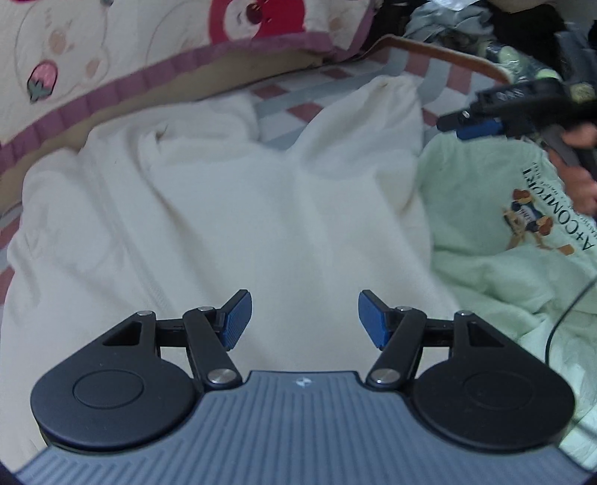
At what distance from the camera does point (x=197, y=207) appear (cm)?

From the viewpoint of this photo, point (x=197, y=207) is 32.9 cm away.

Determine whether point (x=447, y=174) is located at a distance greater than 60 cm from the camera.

No.

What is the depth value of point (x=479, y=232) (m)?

From the lens, point (x=479, y=232) is about 0.310 m away.

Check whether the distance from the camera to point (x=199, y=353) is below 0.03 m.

No.

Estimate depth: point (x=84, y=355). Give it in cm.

Measured from the camera, point (x=84, y=355) is 5.3 cm away.

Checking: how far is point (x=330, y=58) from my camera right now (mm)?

Seen from the camera, point (x=330, y=58) lies at a depth of 668 mm.

